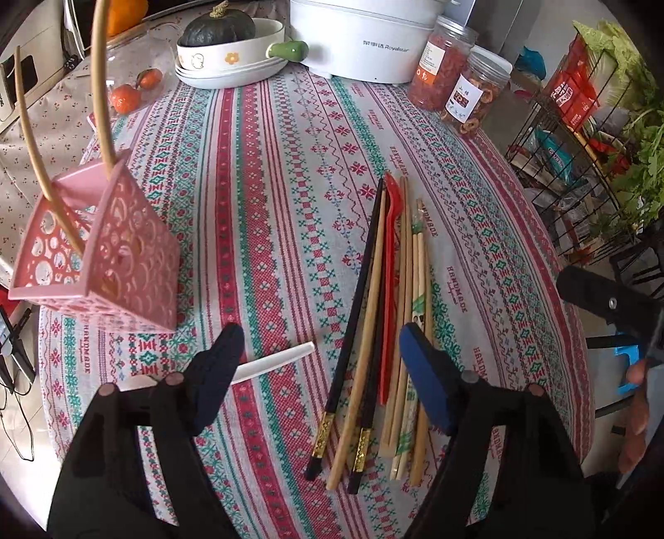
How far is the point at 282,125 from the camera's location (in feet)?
0.794

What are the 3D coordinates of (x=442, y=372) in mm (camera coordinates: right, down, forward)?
(40, 37, 72)

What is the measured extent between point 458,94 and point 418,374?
0.324 metres

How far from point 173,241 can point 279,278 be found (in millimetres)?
83

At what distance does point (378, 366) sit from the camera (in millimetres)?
154

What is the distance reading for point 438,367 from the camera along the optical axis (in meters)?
0.075

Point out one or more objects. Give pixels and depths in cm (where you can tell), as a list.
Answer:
- pink perforated holder (104, 253): 8.0 cm
- dark squash (217, 29)
- red spoon (390, 265): 18.3 cm
- white utensil (274, 362): 15.0 cm

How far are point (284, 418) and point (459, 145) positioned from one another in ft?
1.144

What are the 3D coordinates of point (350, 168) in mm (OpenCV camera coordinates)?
(28, -86, 227)

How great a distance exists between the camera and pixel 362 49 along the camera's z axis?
237 millimetres

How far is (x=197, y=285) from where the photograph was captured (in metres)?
0.166

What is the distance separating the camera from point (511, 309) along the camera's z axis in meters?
0.183

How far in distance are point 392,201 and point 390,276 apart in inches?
2.64

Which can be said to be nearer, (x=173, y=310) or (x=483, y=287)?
(x=173, y=310)

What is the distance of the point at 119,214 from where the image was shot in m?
0.093

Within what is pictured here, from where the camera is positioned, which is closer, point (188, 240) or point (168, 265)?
point (168, 265)

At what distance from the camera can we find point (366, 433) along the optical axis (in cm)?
13.2

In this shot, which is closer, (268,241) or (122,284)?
(122,284)
